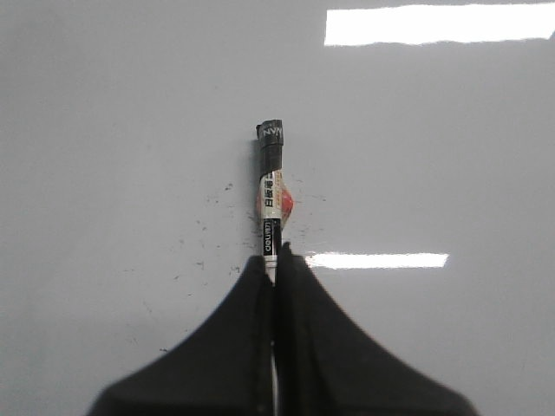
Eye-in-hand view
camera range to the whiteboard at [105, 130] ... 36.5 centimeters
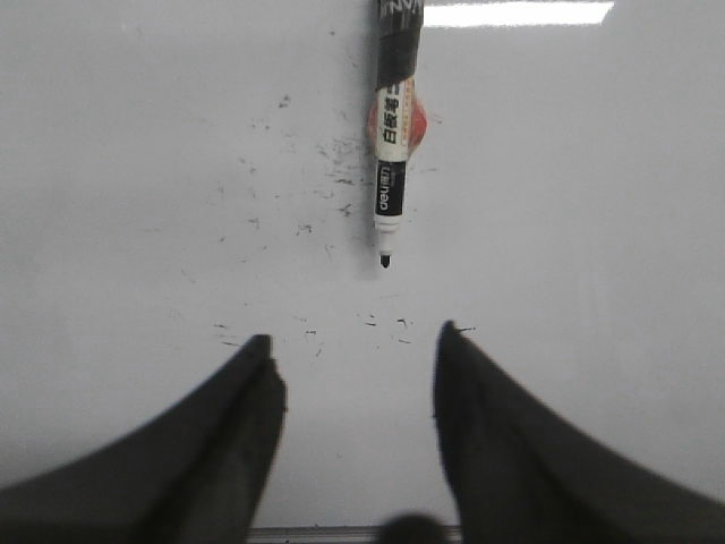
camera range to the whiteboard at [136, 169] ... 29.3 centimeters
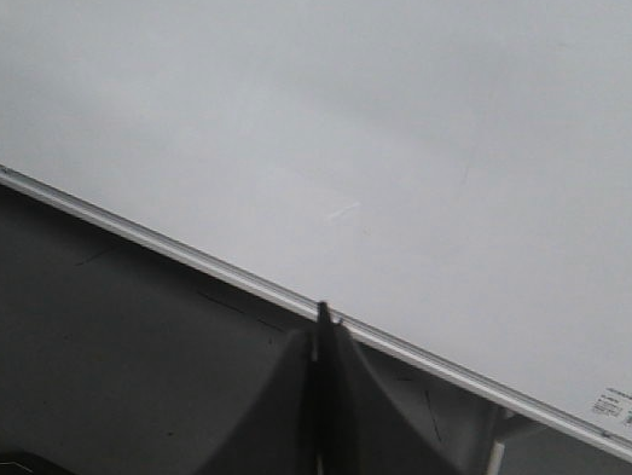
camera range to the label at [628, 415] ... 44.4 centimeters
